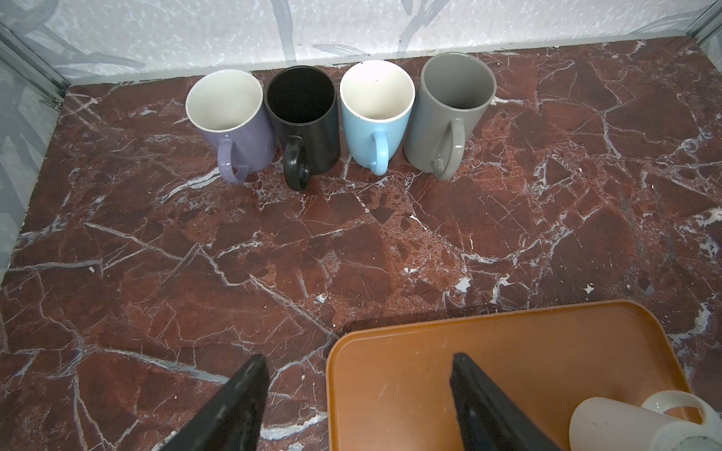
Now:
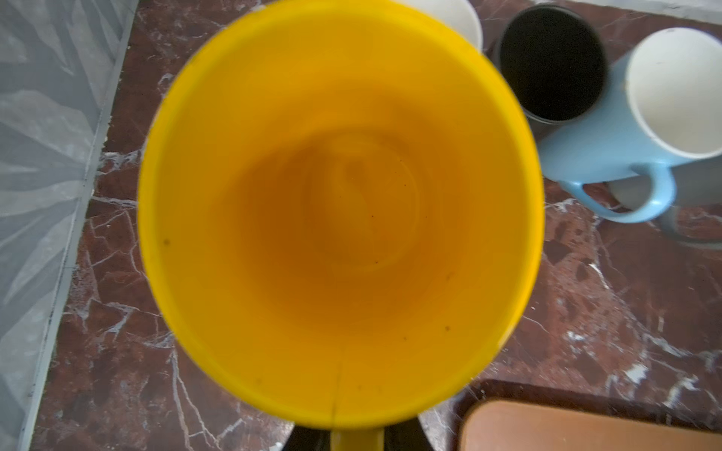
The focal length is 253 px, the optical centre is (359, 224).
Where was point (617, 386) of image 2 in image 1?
[451, 299]
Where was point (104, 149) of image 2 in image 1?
[21, 231]
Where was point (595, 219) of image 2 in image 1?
[406, 185]
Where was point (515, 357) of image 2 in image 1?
[367, 299]
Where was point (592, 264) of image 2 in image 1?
[411, 215]
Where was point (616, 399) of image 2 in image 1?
[452, 309]
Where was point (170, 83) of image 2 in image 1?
[77, 174]
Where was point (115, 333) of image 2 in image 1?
[21, 375]
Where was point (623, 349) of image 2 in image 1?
[449, 269]
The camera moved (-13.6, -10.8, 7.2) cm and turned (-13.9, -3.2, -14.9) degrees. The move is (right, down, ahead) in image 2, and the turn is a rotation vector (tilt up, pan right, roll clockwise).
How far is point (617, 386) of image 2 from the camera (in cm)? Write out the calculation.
Same point in image 1: (451, 299)
Lens distortion: small, but non-square pixels can throw off triangulation
Estimated depth ≈ 24.2 cm
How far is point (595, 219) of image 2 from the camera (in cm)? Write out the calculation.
Same point in image 1: (406, 185)
Lens distortion: small
Corrected for the turn = (406, 185) rotated by (13.9, 3.2, 14.9) degrees = (442, 135)
Shift in x = 442 − 595 = -153 px
Pixels from centre = 442 − 359 = 83 px
Depth = (focal length × move right − pixels from centre × move ahead) ÷ shift = (253 × (-13.6) − 83 × 7.2) ÷ (-153) = (-3440.8 − 597.6) ÷ (-153) = -4038.4 ÷ (-153) = 26.4 cm
